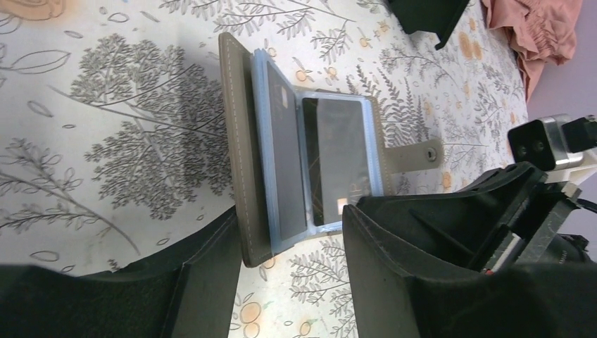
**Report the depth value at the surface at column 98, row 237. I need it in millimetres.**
129 millimetres

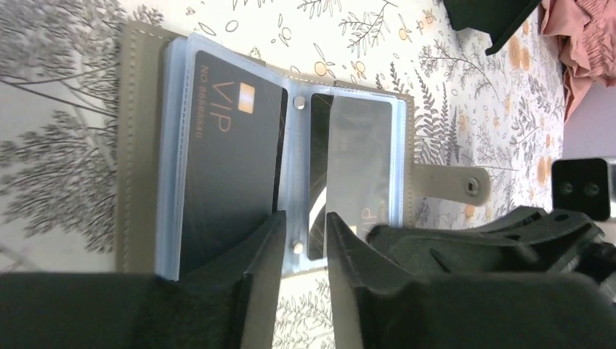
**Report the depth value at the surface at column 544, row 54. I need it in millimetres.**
438 millimetres

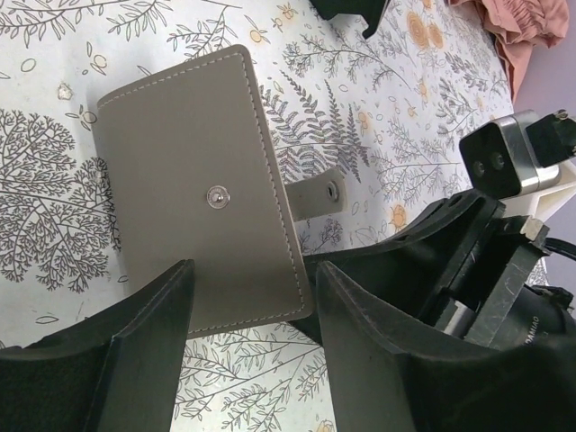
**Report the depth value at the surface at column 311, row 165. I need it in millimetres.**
254 millimetres

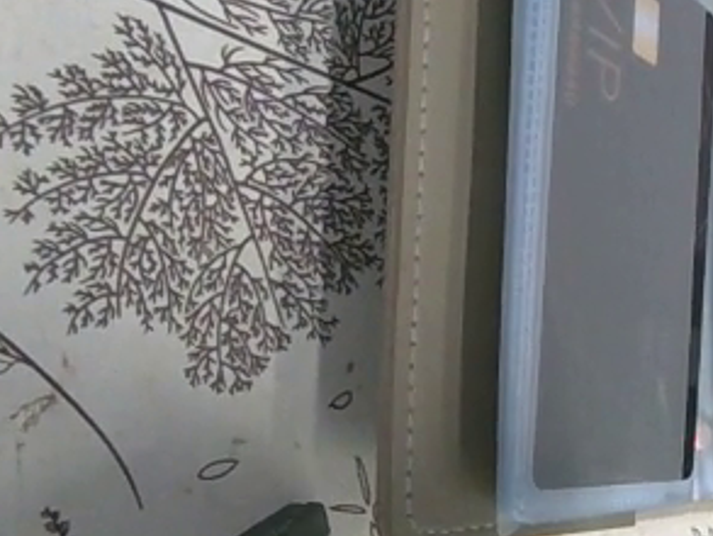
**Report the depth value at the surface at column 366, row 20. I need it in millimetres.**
163 millimetres

